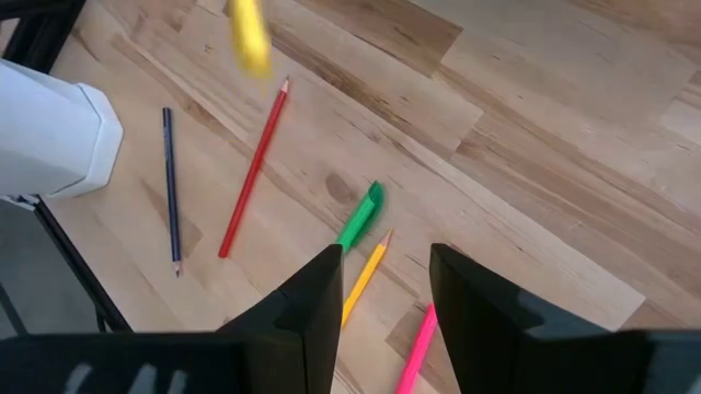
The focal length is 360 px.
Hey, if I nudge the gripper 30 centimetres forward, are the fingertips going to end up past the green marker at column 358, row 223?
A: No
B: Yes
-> B: Yes
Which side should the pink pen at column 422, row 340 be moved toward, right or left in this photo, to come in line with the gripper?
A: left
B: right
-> A: left
